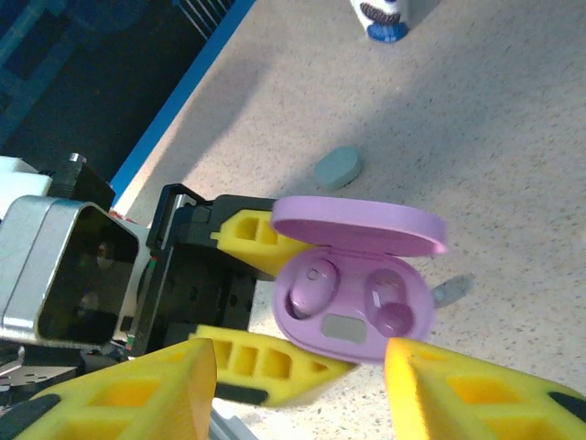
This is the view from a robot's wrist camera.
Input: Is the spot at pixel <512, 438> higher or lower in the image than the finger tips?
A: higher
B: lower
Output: B
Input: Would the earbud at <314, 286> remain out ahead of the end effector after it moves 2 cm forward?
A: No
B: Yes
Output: B
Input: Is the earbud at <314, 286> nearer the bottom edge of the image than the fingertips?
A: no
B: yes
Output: A
